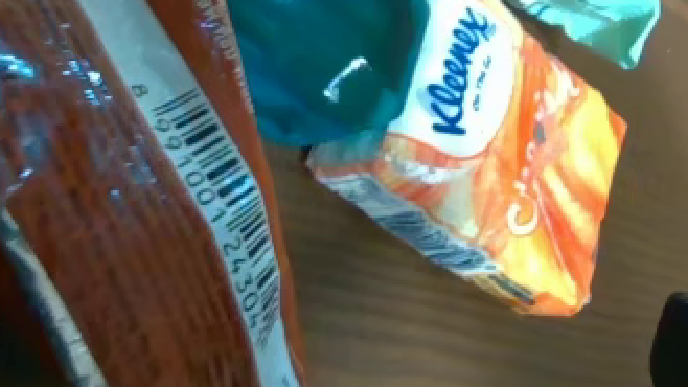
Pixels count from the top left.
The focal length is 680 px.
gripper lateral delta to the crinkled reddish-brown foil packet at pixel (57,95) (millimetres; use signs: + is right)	-22
